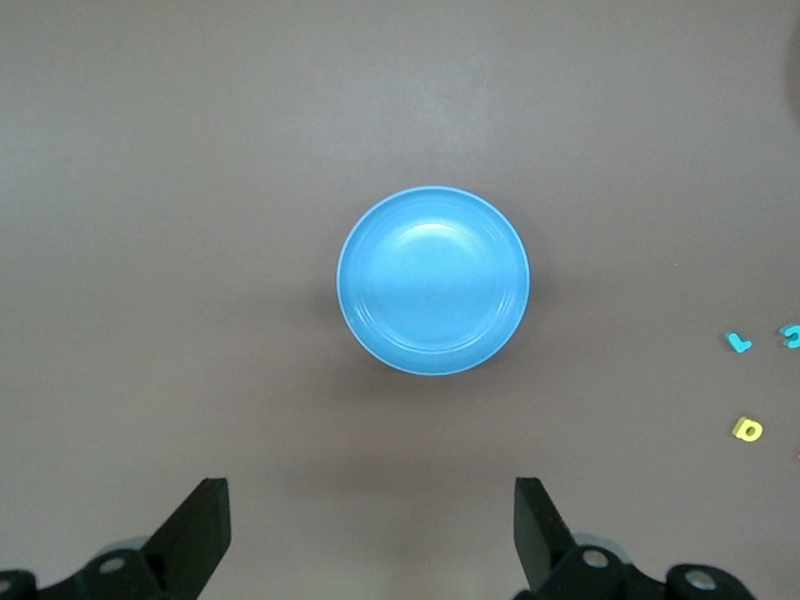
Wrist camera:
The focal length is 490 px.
> Is the separation between the round blue plate at <434, 275> and the tool tip below 8.1 inches?
Nope.
